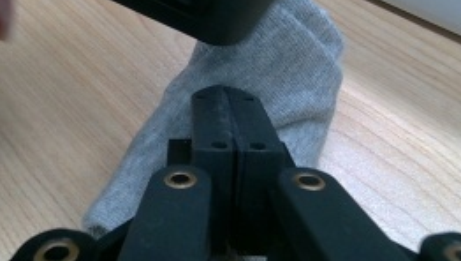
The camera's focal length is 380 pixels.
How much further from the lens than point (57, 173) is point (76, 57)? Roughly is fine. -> 0.03 m
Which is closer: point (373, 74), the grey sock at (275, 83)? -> the grey sock at (275, 83)
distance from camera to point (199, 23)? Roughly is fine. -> 0.08 m
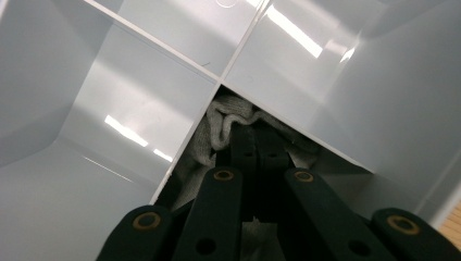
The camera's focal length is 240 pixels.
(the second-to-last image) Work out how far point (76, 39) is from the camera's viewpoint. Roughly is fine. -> 0.16 m
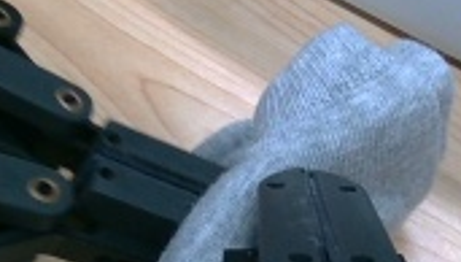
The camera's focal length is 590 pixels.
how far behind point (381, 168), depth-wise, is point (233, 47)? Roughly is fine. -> 0.10 m
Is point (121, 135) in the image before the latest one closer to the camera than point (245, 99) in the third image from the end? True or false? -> false
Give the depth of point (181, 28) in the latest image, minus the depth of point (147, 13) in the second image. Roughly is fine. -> 0.09 m
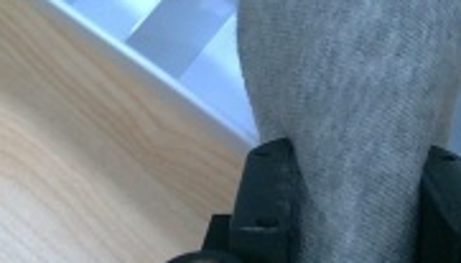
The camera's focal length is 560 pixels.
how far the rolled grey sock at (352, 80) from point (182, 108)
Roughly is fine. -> 0.15 m
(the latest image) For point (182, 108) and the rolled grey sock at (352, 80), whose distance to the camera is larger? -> point (182, 108)
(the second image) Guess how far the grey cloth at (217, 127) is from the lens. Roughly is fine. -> 0.10 m
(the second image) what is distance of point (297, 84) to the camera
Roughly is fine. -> 0.12 m
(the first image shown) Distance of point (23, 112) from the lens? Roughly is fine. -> 0.14 m
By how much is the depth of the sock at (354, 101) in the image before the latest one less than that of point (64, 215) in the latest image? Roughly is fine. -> 0.15 m
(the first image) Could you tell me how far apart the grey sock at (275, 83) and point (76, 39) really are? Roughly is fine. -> 0.10 m
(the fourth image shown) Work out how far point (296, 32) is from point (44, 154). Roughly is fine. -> 0.18 m
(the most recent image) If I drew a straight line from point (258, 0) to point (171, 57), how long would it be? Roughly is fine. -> 0.14 m
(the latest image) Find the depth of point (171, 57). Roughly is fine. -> 0.23 m
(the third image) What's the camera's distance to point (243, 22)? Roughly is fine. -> 0.20 m
